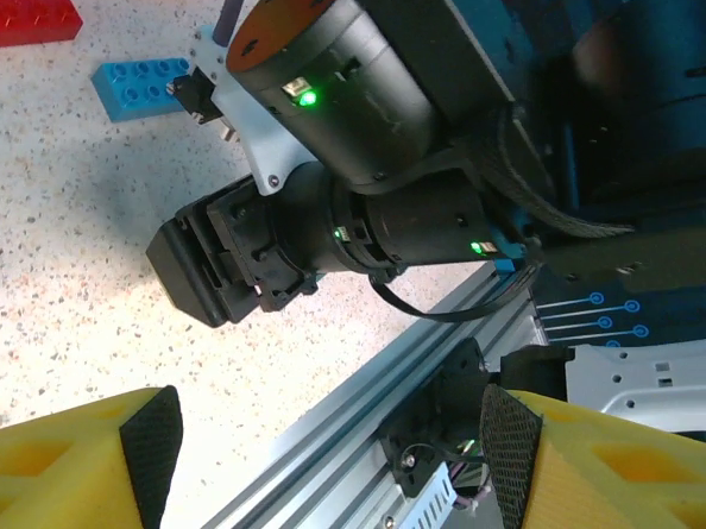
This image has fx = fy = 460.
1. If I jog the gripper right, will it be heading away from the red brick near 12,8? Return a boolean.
true
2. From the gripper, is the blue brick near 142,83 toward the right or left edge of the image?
left
